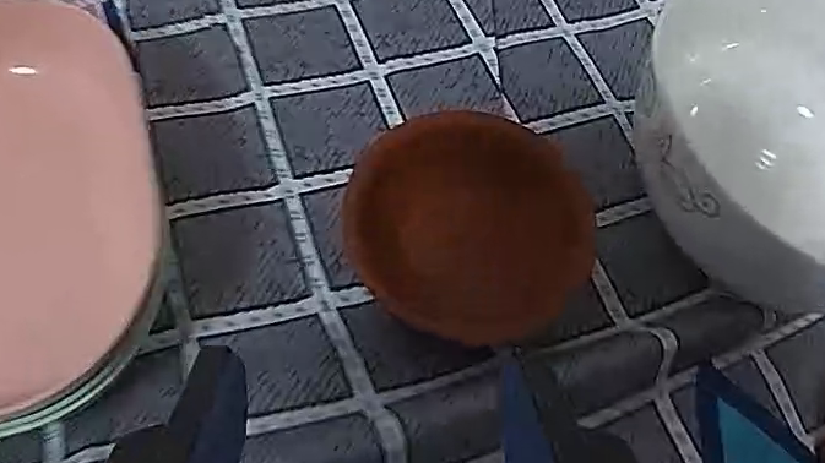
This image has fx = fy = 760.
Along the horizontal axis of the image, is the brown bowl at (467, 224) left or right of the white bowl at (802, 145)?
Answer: left
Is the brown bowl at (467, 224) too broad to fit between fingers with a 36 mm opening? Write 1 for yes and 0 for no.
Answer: 1
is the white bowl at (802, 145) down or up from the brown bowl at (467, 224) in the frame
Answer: up
